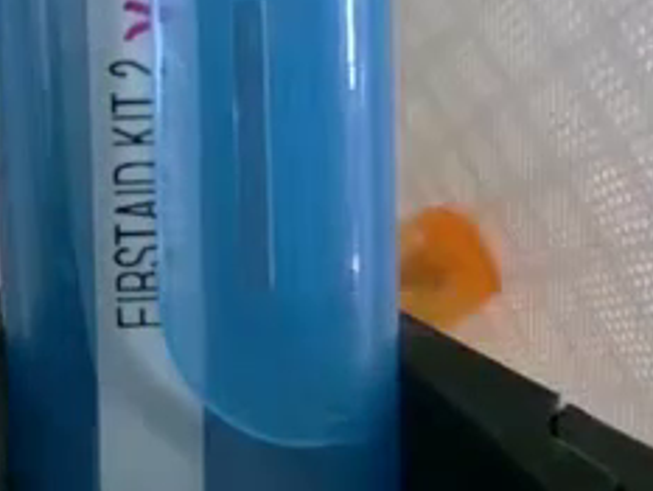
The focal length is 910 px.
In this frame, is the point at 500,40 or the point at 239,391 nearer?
the point at 239,391

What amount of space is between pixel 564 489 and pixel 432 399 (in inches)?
0.66

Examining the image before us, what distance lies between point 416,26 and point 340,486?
9.55 inches

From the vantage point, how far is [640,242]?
262 mm

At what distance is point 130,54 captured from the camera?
0.077 meters

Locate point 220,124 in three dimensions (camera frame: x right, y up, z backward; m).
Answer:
(-0.009, 0.010, -0.079)

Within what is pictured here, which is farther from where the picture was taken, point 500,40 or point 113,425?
point 500,40

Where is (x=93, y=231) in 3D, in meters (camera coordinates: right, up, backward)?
(-0.020, 0.001, -0.078)

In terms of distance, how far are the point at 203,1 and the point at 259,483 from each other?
4.2 centimetres

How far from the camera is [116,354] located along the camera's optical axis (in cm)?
7.9

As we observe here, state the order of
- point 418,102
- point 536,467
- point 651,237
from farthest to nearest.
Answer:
point 418,102
point 651,237
point 536,467

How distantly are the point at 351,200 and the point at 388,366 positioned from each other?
16 mm

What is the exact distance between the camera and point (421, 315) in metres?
0.338

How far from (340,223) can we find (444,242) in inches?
10.23

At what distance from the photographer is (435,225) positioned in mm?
344

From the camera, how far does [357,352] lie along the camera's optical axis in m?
0.083

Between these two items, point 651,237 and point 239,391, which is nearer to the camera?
point 239,391

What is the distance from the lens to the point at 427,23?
29.9 centimetres

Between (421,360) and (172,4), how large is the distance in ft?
0.131

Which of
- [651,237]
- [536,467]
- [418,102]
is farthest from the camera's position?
[418,102]

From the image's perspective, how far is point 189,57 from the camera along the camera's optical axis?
0.078 metres

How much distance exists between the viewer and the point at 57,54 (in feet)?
0.252

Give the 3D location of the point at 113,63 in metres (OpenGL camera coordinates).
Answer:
(-0.018, 0.016, -0.077)
